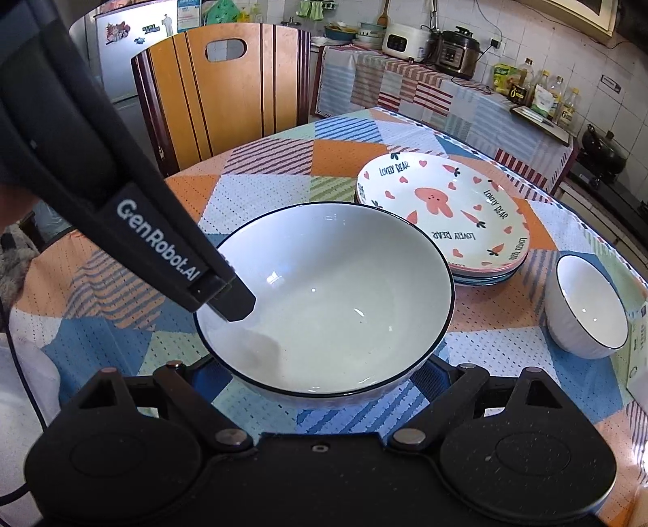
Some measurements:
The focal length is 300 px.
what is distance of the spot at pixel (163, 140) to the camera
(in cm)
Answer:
47.8 centimetres.
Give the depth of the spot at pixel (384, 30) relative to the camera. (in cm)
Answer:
127.2 centimetres.
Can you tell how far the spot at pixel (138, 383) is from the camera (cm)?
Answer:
7.8 centimetres.
